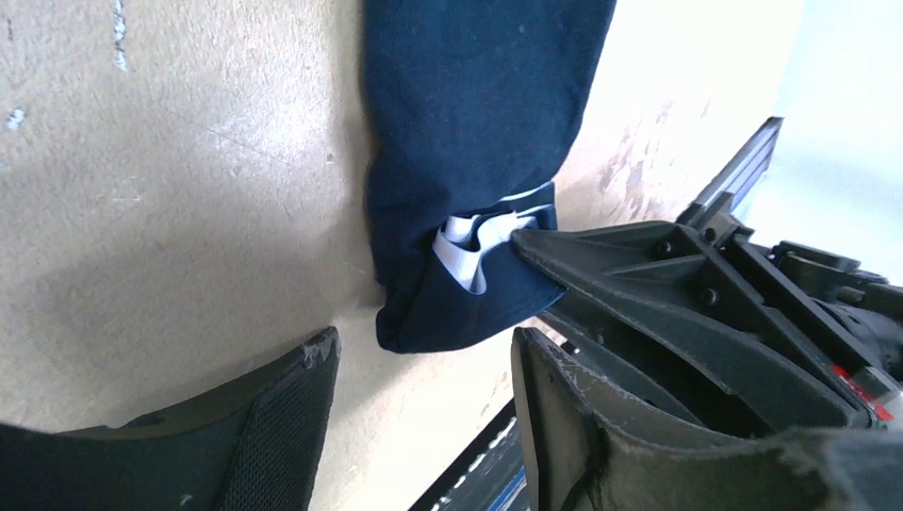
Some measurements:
How far does the hand need to go straight ahead to be even with the fabric located at 480,64 (cm)?
Answer: 5.5 centimetres
Which direction, left or right, aligns the end effector with the fabric located at 480,64?
Answer: right
